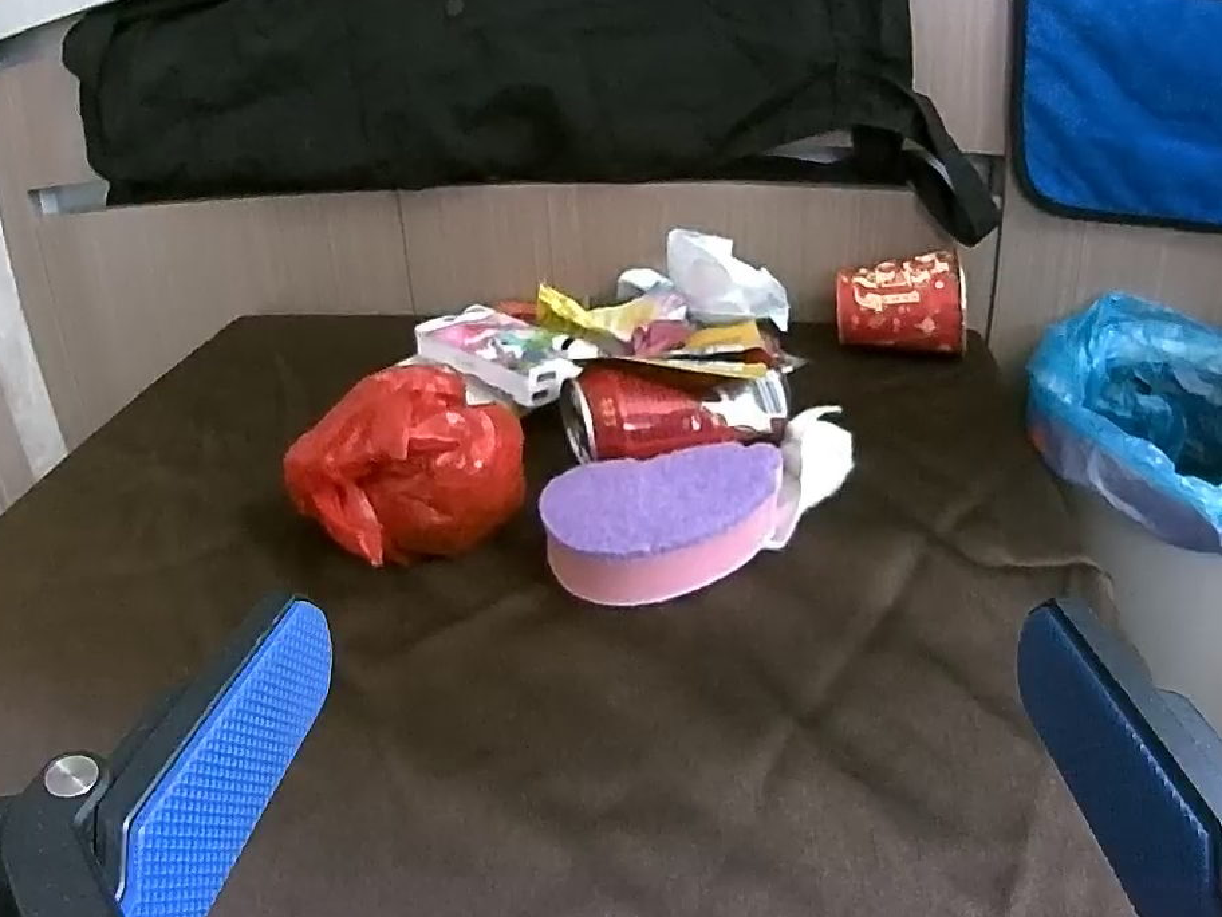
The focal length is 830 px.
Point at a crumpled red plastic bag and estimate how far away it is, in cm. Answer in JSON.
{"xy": [401, 461], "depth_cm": 32.0}
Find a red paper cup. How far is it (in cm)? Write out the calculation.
Location: (902, 302)
Endpoints: (835, 302), (965, 302)
Apparent span = 965 − 835 = 130 px
Real span ≈ 8.5 cm
Distance = focal length × real span / apparent span = 830 × 8.5 / 130 = 54.3 cm
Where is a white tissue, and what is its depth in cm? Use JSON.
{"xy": [826, 457], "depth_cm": 38.3}
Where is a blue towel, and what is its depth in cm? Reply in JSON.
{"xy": [1206, 102], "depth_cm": 47.0}
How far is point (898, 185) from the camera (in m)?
0.548
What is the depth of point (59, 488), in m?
0.391
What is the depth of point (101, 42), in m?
0.538
